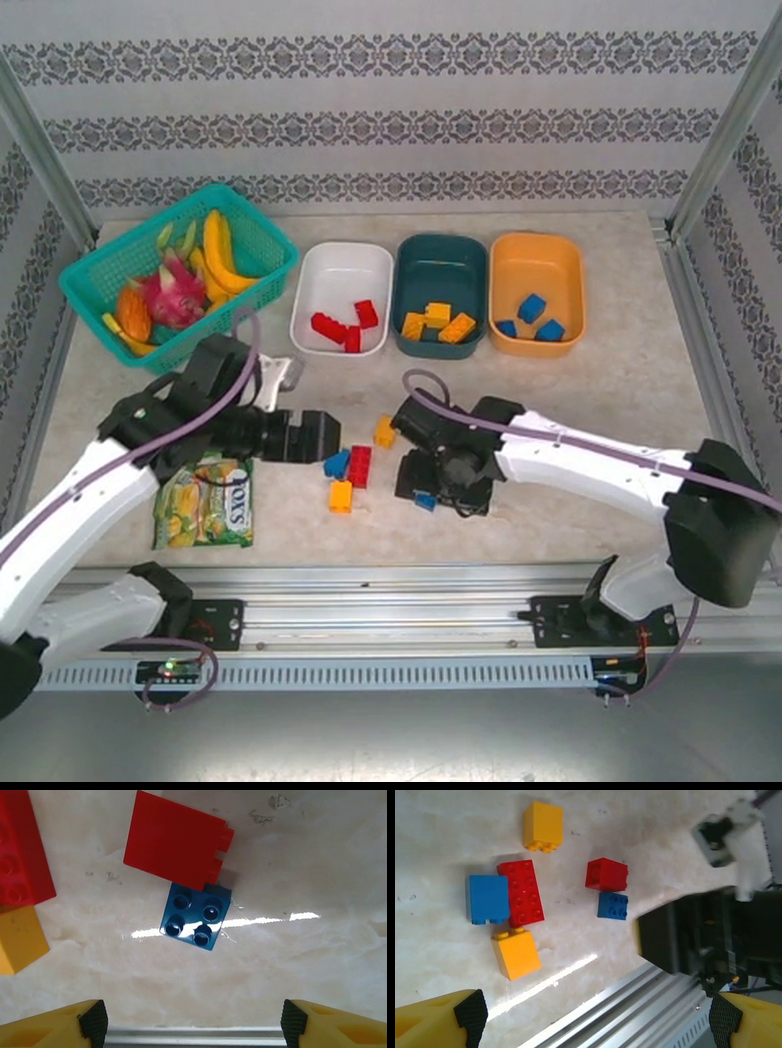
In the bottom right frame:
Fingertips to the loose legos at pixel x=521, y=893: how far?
0.184 m
